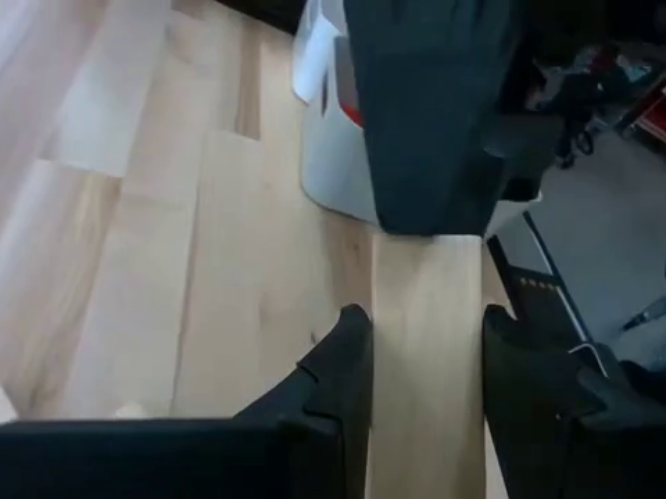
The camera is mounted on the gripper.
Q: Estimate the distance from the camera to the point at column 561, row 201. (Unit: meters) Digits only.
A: 2.541
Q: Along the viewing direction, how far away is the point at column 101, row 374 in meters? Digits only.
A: 0.216
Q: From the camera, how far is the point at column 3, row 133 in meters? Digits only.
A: 0.275
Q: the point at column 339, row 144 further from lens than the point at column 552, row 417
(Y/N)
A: Y
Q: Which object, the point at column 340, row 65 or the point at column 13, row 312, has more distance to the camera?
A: point at column 340, row 65
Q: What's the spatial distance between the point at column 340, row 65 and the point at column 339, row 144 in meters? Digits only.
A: 0.115
